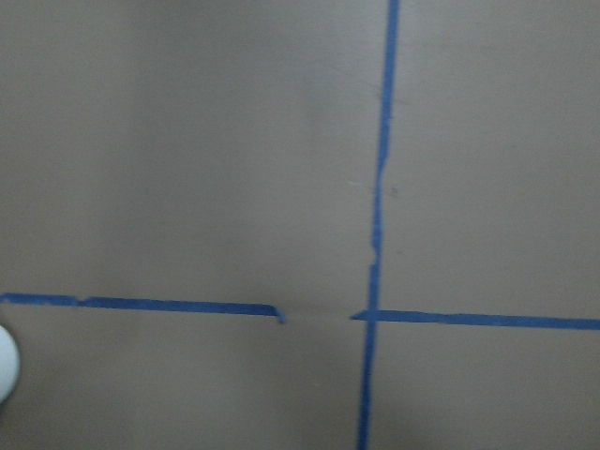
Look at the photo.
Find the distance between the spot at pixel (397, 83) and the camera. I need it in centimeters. 38.9 cm
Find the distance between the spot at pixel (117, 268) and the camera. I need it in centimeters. 39.1 cm
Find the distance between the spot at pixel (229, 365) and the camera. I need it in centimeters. 39.0 cm
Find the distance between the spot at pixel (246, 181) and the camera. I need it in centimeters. 39.1 cm
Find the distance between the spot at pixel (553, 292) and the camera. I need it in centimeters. 38.6 cm
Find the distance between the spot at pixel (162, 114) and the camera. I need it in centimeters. 39.2 cm
